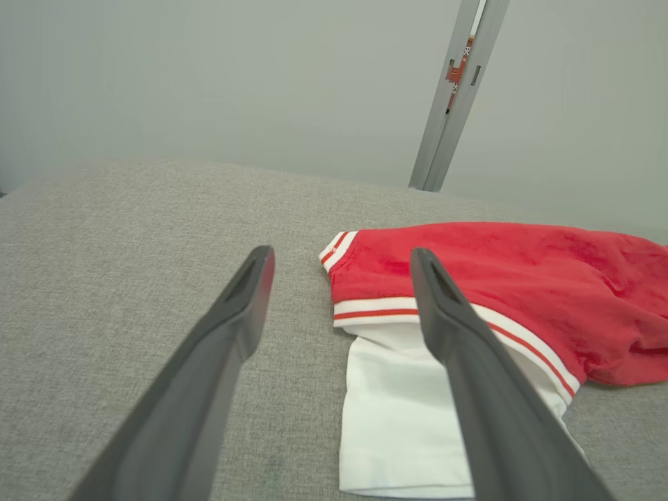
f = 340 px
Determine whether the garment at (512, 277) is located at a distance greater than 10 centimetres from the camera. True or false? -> true
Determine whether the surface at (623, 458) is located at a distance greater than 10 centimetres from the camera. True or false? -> true
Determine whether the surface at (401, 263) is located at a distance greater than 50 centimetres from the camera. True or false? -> false
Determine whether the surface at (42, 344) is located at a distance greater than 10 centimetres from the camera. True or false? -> true
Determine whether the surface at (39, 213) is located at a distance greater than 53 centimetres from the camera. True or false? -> false
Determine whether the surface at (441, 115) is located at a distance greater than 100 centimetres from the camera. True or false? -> false
